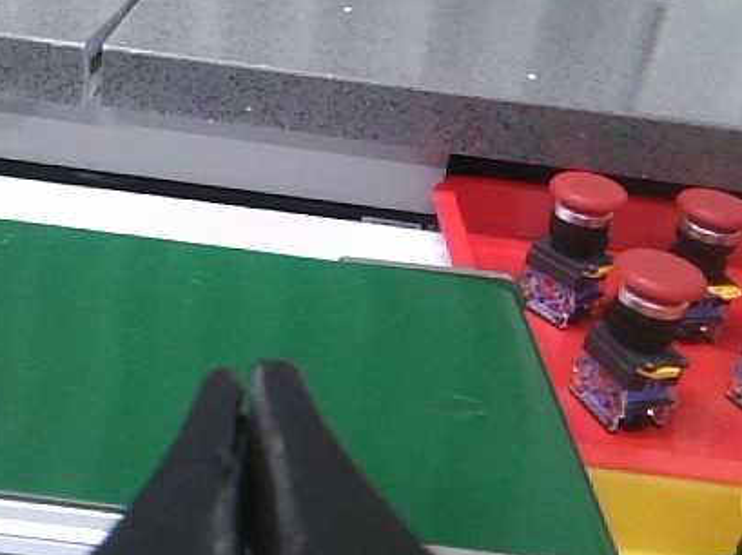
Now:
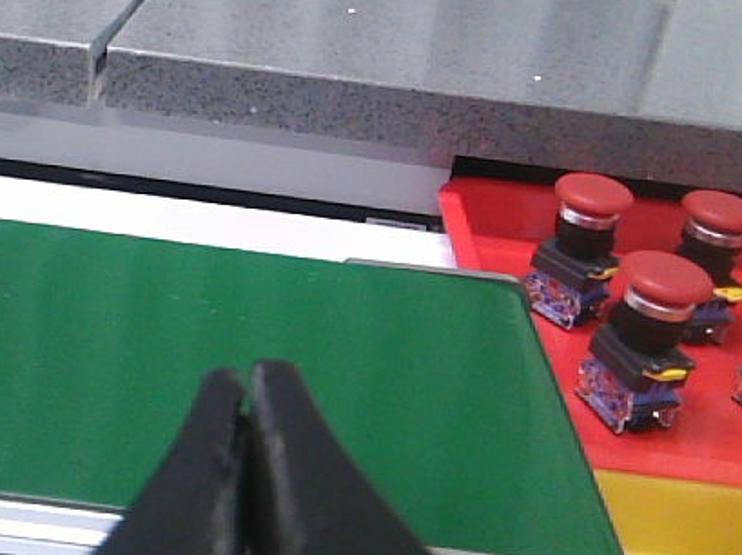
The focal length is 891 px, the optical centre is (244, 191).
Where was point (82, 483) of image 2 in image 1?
[76, 481]
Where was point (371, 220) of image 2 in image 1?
[366, 219]
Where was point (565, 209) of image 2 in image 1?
[559, 207]
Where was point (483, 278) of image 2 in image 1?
[478, 276]
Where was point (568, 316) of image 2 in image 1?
[563, 314]
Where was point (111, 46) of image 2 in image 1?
[106, 45]
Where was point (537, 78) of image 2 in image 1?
[532, 77]
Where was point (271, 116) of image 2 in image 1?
[266, 115]
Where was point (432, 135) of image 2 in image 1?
[427, 133]
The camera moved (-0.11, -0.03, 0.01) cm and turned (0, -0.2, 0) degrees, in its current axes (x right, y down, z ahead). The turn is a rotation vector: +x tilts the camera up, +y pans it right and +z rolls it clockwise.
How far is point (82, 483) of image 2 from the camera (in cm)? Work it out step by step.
In image 1: (76, 481)
Lens distortion: small
Without the rotation = (76, 481) rotated by (0, 0.2, 0) degrees = (79, 481)
Shift in x = 79 − 82 = -3 px, too small to triangulate
Depth ≈ 25.6 cm
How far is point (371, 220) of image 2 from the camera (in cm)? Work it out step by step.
In image 1: (366, 219)
Lens distortion: small
Without the rotation = (366, 219) rotated by (0, 0.2, 0) degrees = (369, 219)
Shift in x = 369 − 371 = -2 px, too small to triangulate
Depth ≈ 56.9 cm
